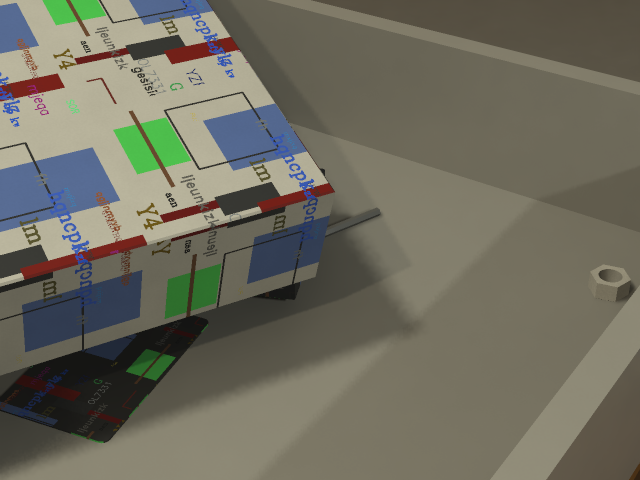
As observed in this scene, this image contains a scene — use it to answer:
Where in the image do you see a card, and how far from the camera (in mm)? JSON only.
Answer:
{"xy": [100, 381], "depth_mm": 478}

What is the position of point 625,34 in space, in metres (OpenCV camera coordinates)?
(0.638, -0.429, 2.417)

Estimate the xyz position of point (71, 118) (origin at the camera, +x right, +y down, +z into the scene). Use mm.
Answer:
(-99, -48, 459)

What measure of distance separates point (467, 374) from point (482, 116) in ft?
0.544

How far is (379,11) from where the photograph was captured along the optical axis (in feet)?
8.293

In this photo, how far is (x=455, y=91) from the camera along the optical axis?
59.7cm

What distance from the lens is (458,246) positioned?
0.563 m

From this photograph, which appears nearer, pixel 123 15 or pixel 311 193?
pixel 311 193

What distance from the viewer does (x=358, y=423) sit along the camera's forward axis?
0.457 metres

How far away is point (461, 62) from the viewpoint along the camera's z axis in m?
0.587

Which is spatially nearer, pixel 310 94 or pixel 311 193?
pixel 311 193

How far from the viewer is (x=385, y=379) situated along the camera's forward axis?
479 millimetres

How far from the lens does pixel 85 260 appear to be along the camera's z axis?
414 millimetres

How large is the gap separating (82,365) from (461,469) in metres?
0.165

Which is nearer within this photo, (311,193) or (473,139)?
(311,193)

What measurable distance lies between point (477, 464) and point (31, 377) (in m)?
0.186

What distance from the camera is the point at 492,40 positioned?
2.393m

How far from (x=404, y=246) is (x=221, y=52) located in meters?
0.135
